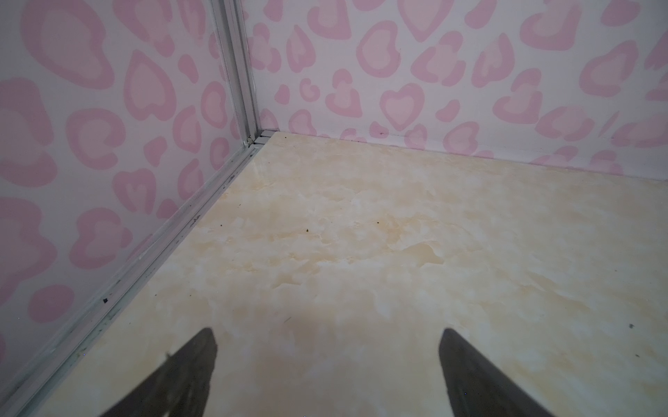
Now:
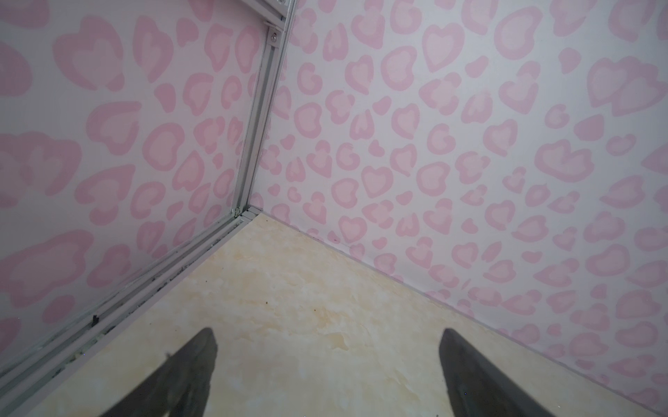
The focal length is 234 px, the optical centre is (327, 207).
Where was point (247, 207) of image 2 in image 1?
[260, 133]
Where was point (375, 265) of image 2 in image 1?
[445, 148]
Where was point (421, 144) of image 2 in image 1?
out of view
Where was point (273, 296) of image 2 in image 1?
[314, 220]
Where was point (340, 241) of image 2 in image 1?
[389, 132]
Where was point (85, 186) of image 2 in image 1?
out of view
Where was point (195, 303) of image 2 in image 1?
[211, 255]
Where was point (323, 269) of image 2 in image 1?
[375, 171]
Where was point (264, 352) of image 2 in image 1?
[320, 294]
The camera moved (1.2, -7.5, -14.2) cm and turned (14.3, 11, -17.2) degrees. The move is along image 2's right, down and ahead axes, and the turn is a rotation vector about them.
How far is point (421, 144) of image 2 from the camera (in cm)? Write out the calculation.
In image 1: out of view, so can't triangulate
Depth by eye ≈ 49.5 cm
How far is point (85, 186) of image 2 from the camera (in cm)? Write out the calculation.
In image 1: out of view, so can't triangulate
Depth by eye ≈ 27.2 cm
